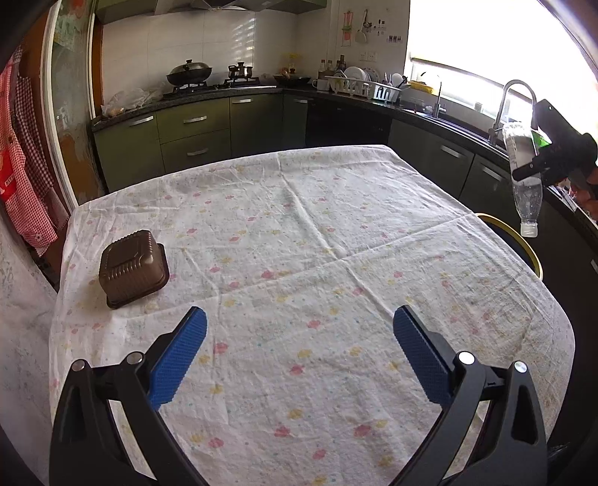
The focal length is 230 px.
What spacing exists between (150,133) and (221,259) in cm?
128.7

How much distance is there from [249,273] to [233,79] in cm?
170.3

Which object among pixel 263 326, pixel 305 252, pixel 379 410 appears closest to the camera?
pixel 379 410

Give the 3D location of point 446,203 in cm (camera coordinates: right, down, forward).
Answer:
(25.7, -7.4, 32.9)

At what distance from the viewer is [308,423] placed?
0.11m

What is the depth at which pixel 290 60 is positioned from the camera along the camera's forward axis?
1.58m

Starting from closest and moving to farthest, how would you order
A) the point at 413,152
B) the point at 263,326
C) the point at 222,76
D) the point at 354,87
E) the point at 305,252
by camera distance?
1. the point at 263,326
2. the point at 305,252
3. the point at 413,152
4. the point at 354,87
5. the point at 222,76

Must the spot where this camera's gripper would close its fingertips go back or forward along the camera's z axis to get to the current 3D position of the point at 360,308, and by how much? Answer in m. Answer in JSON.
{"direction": "forward", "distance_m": 0.043}

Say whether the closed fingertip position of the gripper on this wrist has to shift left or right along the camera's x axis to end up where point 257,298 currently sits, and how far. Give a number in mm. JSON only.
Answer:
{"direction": "left", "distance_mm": 31}

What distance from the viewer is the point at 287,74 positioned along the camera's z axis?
135.6 cm

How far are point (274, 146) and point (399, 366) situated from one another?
1.65 metres

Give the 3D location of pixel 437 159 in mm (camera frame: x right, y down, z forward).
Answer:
(559, -347, 741)

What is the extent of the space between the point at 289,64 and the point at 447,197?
80.34 inches

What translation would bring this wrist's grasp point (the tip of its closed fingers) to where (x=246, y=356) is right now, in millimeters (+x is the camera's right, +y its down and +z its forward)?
(-34, 39, 9)

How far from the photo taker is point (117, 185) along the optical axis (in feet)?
3.40

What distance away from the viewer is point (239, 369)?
0.13m

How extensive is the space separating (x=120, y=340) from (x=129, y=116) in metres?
1.33

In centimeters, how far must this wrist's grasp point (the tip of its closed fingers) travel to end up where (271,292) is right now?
5.5

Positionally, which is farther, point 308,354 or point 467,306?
point 467,306

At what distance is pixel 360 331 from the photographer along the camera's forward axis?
0.517ft

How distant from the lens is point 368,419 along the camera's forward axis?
4.24 inches

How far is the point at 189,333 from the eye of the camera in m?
0.09

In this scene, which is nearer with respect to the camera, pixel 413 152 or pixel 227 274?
pixel 227 274

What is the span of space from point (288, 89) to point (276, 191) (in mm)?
1362

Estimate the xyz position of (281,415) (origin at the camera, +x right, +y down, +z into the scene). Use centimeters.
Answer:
(-0.9, 10.1, 11.0)

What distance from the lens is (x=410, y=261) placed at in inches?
8.51
